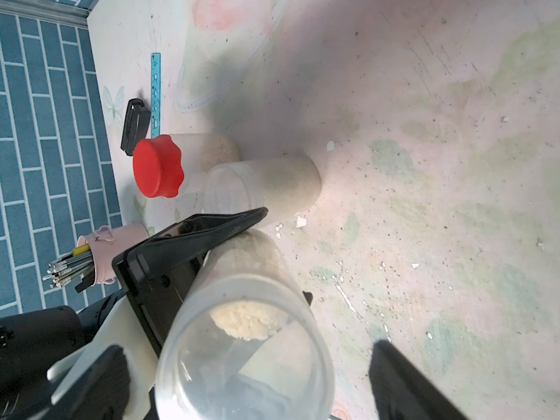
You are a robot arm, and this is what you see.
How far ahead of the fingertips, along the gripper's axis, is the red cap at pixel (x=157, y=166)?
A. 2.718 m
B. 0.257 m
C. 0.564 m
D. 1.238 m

B. 0.257 m

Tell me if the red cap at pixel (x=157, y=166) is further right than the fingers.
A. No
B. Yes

A. No

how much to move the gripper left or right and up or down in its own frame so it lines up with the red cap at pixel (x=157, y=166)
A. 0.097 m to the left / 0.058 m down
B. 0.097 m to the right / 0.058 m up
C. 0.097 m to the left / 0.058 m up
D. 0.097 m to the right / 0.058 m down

A. 0.097 m to the left / 0.058 m down

